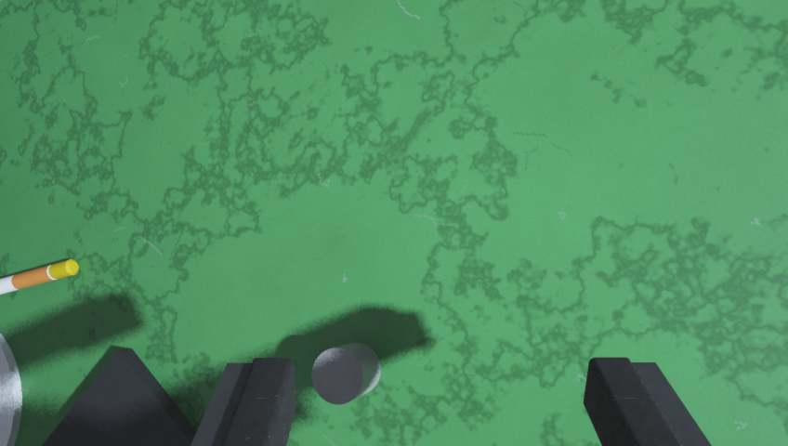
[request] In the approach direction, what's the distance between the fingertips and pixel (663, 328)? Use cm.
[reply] 4.6 centimeters
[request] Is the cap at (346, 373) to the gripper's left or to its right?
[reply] left
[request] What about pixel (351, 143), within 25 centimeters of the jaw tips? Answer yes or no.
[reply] yes
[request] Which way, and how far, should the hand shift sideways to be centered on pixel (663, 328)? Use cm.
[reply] 7.5 centimeters right
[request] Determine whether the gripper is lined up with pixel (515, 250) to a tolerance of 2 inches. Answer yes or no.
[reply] yes
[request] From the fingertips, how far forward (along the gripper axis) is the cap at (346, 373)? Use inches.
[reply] 2.0 inches
